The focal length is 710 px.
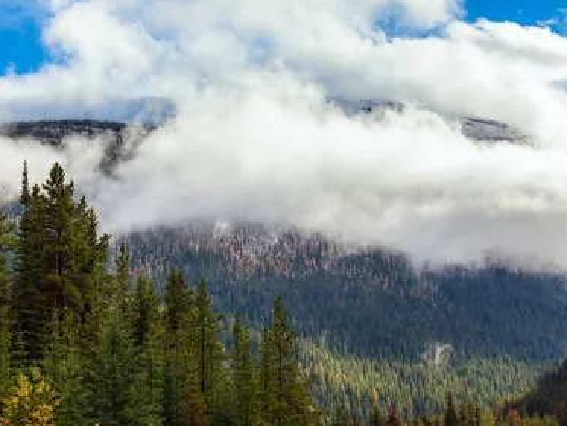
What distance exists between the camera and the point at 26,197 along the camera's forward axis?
213 feet

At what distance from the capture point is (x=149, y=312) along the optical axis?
59.9m

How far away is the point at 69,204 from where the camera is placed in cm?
5797

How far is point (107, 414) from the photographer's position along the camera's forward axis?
39366 mm

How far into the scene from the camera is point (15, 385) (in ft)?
126

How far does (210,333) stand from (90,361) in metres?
16.0

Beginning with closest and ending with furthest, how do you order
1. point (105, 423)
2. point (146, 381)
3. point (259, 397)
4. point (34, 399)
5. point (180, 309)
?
point (34, 399), point (105, 423), point (146, 381), point (259, 397), point (180, 309)

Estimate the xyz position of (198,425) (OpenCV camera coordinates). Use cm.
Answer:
(-606, 1510, 4990)

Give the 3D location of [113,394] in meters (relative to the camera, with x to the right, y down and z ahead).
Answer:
(-9.82, 10.48, 40.17)

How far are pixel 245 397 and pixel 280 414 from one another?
355 cm

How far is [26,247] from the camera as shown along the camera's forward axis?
58.4m

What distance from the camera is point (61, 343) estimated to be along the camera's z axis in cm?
4562

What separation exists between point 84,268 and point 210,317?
12051mm

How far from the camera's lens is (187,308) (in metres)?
70.9

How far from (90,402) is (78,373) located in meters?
3.20

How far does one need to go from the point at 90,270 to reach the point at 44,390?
32347mm

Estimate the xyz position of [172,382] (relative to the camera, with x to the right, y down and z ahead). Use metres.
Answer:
(-8.22, 12.55, 51.90)

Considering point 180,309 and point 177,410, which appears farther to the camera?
point 180,309

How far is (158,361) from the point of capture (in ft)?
167

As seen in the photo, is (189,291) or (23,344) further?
(189,291)

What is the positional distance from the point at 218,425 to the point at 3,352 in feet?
65.3

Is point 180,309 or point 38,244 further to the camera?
point 180,309

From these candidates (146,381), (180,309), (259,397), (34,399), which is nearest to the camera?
(34,399)
